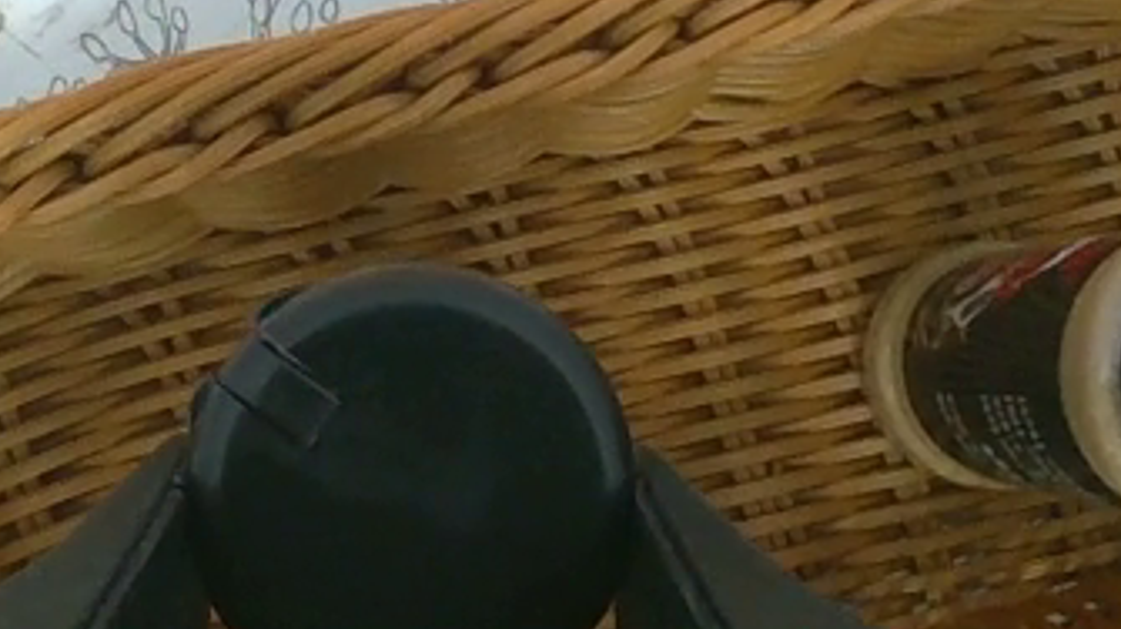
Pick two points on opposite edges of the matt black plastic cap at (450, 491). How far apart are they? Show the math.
Physical size ≈ 3.8 cm
Opposite edges: (192, 491), (630, 491)
Size in the image = 630 - 192 = 438 px
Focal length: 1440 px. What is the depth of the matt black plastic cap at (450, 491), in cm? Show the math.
Depth = focal length * physical size / size in the image = 1440 * 3.8 / 438 = 12.5 cm
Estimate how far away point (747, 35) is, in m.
0.19
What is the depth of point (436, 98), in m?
0.18
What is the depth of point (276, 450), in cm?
12.4
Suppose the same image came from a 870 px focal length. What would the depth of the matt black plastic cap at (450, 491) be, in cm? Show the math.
Depth = focal length * physical size / size in the image = 870 * 3.8 / 438 = 7.5 cm
